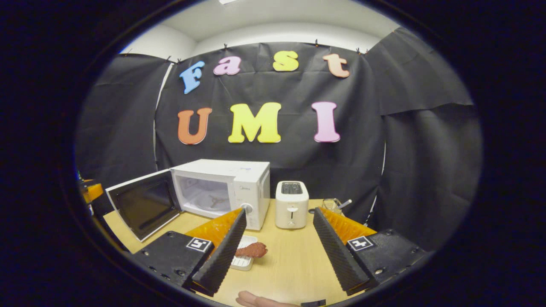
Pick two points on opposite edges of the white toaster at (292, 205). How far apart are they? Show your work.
Real size ≈ 12.4 cm
Edge pixels: (275, 205), (308, 205)
Size in the image = 308 - 275 = 33 px
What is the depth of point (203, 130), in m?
0.903
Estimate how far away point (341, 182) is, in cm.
89.5
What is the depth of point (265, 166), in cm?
64.3
